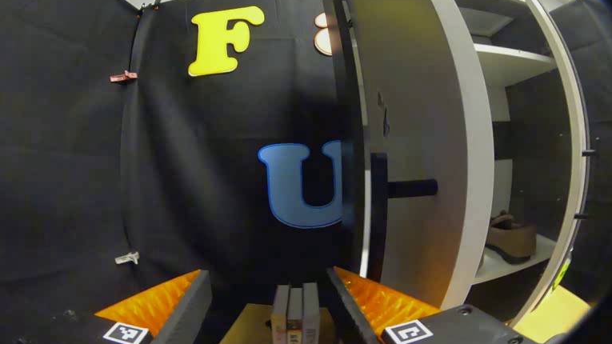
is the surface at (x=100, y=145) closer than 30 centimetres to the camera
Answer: No.
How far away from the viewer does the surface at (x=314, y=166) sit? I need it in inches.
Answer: 35.1 inches.
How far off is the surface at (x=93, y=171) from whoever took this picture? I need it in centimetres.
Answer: 57.7 centimetres.
